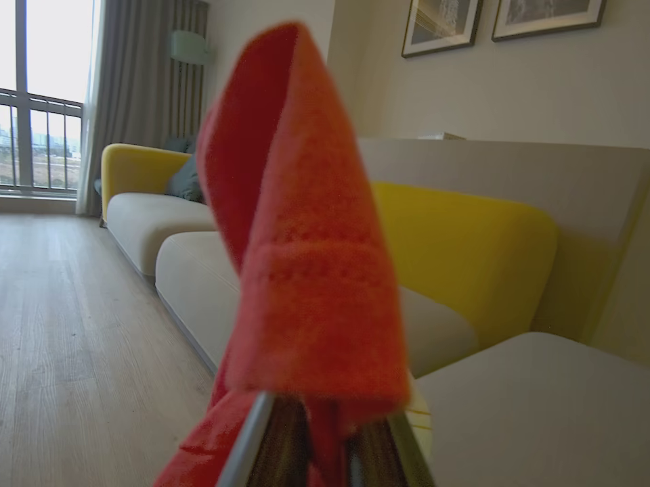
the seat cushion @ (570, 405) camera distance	50cm
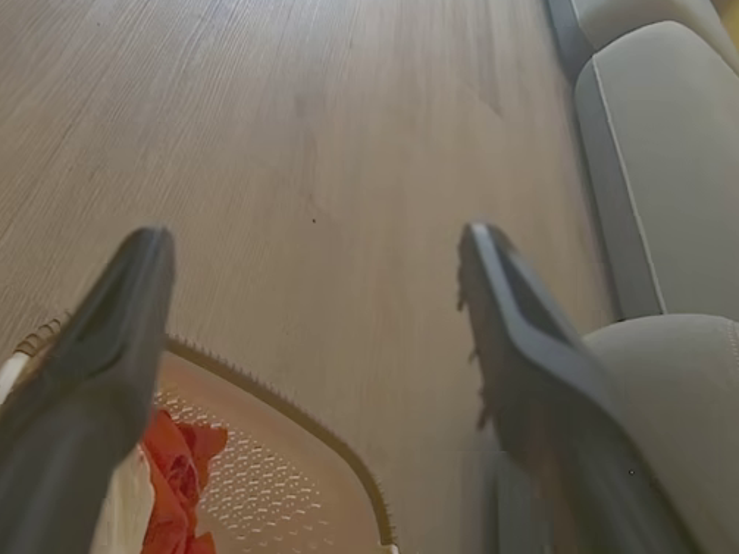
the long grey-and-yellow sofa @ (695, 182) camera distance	136cm
